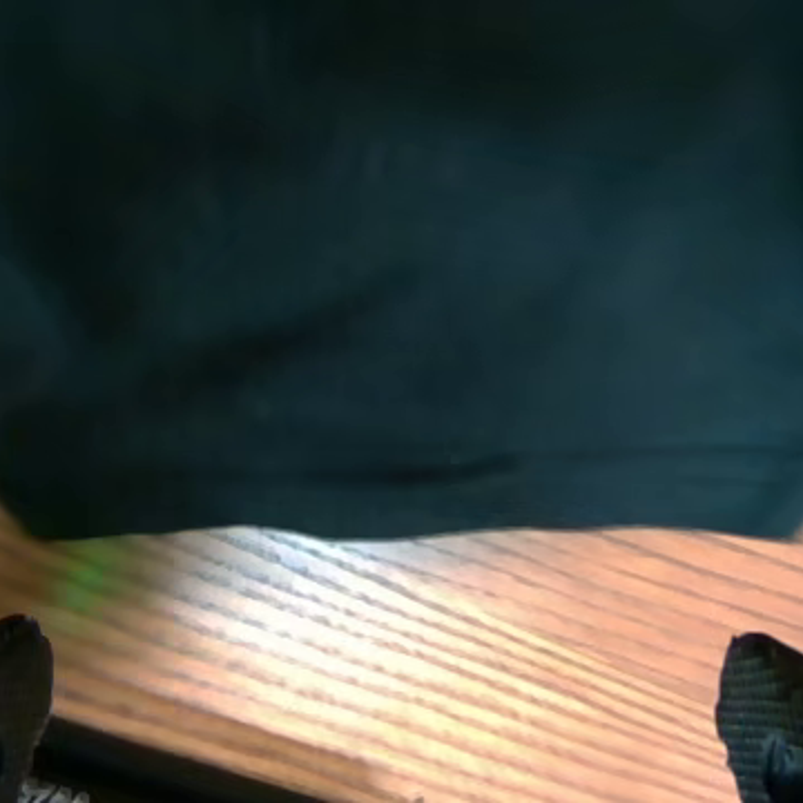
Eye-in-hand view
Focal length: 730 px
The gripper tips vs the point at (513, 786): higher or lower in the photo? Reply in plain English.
In the photo, the gripper tips appear higher than the point at (513, 786).
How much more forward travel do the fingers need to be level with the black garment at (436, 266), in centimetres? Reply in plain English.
The axial distance from the jaws to the black garment at (436, 266) is 4.4 centimetres.
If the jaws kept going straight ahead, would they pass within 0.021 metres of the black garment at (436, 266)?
Nope.
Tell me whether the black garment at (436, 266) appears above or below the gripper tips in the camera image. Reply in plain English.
In the camera image, the black garment at (436, 266) is above the gripper tips.
